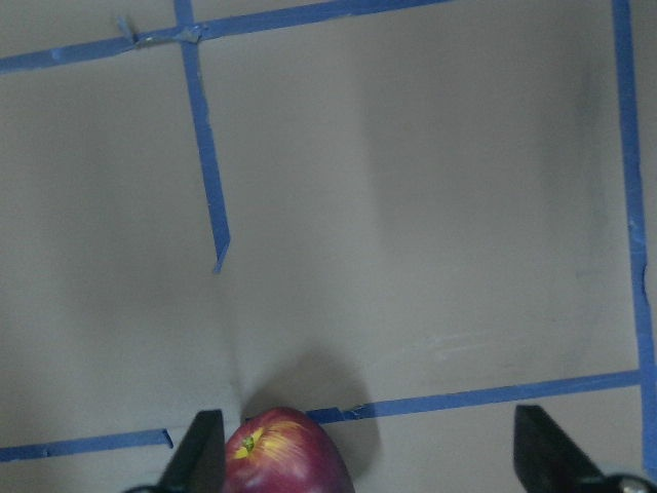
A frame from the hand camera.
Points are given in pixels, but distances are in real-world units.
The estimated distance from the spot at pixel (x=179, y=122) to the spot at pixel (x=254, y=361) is 0.146 metres.
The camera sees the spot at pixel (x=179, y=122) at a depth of 0.268 metres.
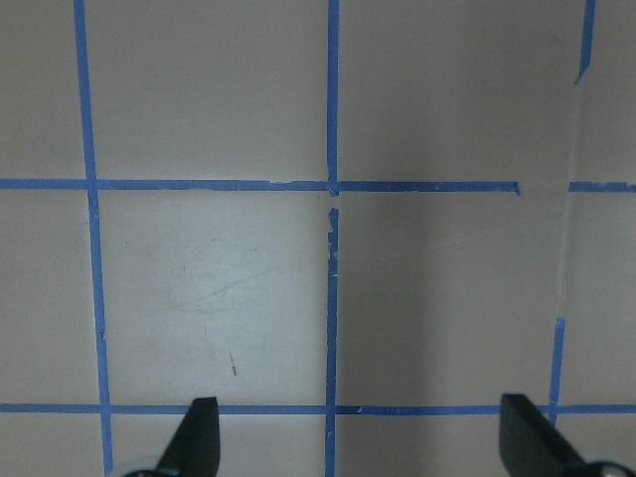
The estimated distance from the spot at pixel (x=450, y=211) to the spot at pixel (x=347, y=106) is 0.146 metres.
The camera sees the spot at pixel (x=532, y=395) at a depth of 0.503 metres.
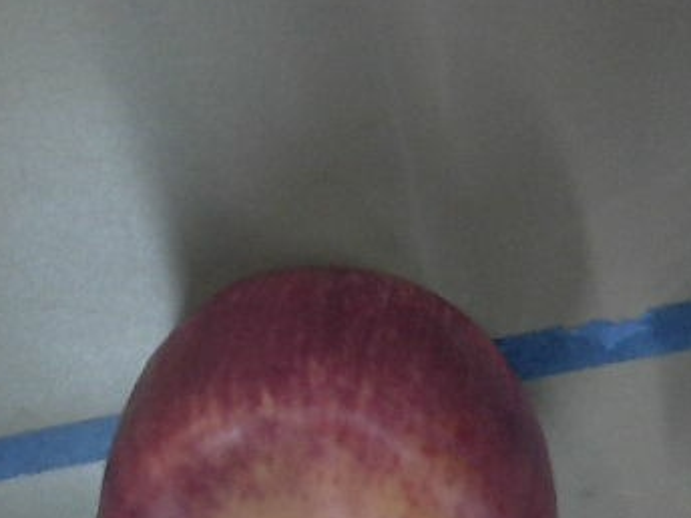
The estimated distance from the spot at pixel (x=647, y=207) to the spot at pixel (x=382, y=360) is 0.067 metres.
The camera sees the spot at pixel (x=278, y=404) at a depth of 0.125 metres.
